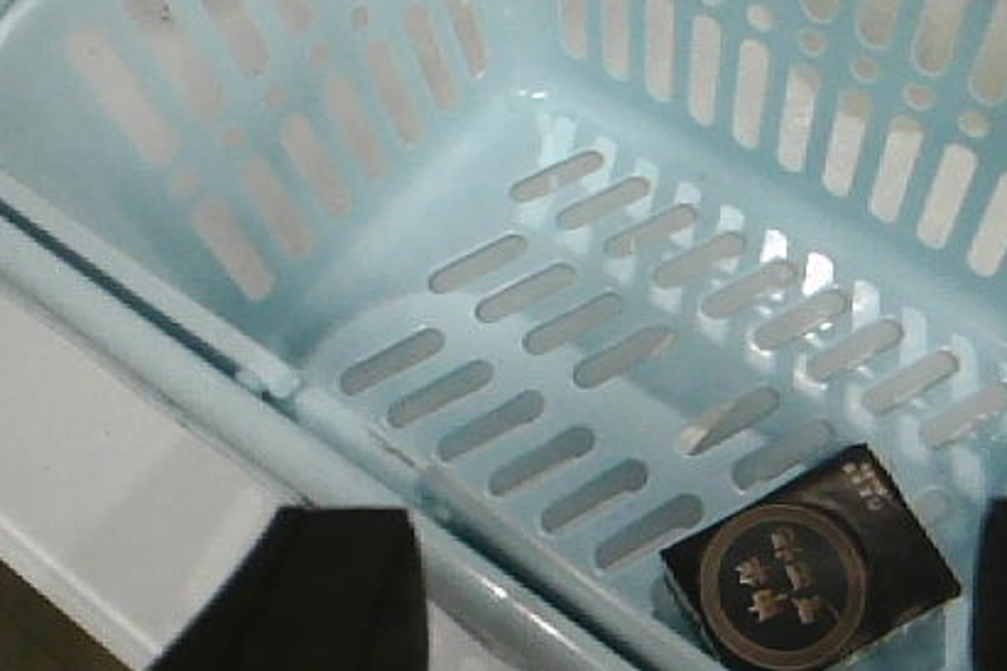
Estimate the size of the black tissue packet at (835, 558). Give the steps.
True size ≈ 7.2 cm
Edges: (705, 633), (913, 514)
Apparent size = sqrt((913 - 705)^2 + (633 - 514)^2) = 240 px
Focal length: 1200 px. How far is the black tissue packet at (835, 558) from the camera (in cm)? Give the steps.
Distance = focal length * true size / apparent size = 1200 * 7.2 / 240 = 36.0 cm
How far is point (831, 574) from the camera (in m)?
0.355
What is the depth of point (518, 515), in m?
0.393
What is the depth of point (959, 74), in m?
0.352
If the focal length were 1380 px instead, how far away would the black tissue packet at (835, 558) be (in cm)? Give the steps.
Distance = focal length * true size / apparent size = 1380 * 7.2 / 240 = 41.4 cm
